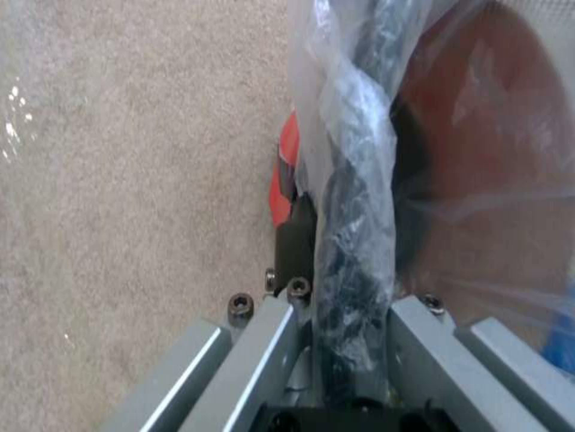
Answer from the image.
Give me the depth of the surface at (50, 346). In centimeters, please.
about 31.0 centimeters

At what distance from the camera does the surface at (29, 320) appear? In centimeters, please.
about 30.7 centimeters

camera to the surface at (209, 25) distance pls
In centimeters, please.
about 31.0 centimeters

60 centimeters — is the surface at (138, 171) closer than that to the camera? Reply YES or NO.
YES

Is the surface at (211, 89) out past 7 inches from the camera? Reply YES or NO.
YES

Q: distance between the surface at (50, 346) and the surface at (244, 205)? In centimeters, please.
about 23.7 centimeters

